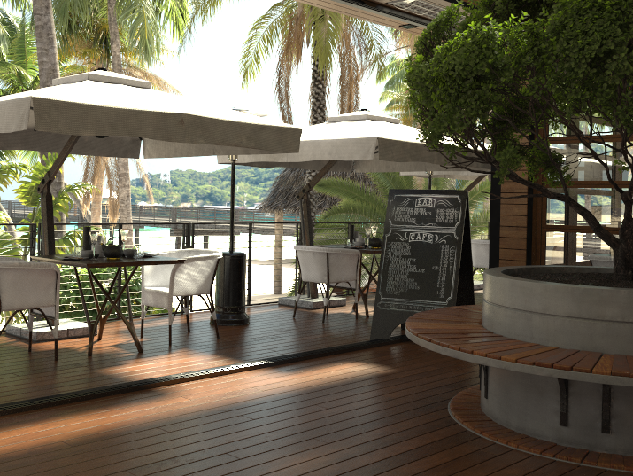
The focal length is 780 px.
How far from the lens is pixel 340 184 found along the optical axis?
51.8 ft

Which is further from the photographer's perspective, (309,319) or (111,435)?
(309,319)

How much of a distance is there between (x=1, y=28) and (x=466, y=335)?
3277cm

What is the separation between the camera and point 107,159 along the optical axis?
26908mm

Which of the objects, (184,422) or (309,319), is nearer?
(184,422)

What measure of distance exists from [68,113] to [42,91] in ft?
2.13

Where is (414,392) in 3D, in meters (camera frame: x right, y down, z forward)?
(0.66, 1.03, 5.30)

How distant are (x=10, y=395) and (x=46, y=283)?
1.16 meters

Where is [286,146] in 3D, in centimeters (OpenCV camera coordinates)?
(-25, -75, 645)

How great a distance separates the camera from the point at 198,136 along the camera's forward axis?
5792 millimetres

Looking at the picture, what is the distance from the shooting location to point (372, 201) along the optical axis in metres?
15.8

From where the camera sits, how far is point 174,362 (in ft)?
19.8

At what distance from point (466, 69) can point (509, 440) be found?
196 centimetres

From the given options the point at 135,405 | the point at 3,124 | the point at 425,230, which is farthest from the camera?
the point at 425,230

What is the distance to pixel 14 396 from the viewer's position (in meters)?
4.93

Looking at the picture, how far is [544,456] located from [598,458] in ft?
0.83

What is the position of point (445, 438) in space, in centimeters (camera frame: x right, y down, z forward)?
(70, 108, 428)

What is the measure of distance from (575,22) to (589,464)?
6.92ft

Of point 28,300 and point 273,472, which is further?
point 28,300

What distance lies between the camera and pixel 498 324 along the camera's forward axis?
178 inches

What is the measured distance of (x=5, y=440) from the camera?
4.05 m

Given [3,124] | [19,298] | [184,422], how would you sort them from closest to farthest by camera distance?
[184,422] → [3,124] → [19,298]

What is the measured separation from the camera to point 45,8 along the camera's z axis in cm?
1367
